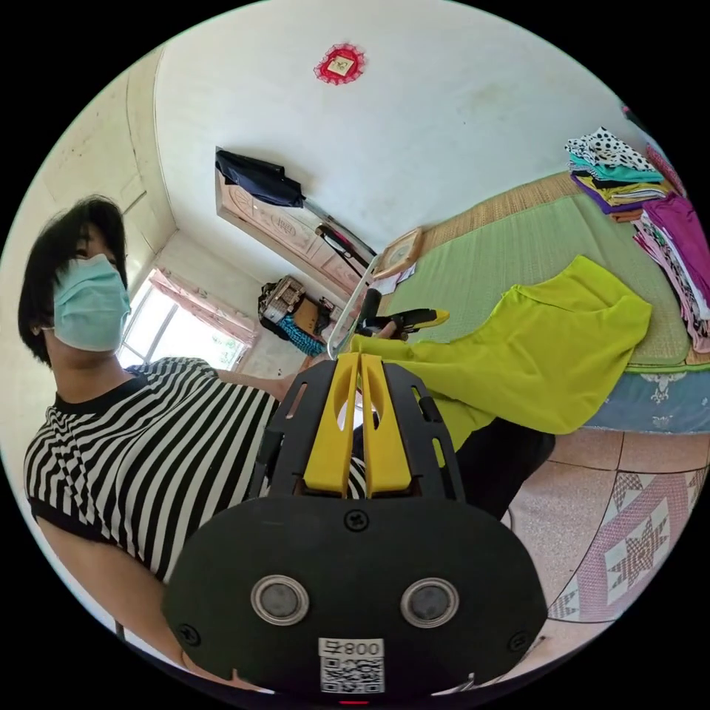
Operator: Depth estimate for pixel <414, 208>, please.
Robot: 3.6 ft
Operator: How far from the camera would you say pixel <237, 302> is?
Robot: 9.6 ft
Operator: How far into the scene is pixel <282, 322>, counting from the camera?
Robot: 9.2 ft
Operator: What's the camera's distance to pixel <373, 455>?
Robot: 0.2 ft
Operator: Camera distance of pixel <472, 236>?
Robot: 2.7 ft
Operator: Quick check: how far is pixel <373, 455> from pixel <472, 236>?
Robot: 3.7 ft
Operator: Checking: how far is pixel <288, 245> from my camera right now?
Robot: 7.0 ft
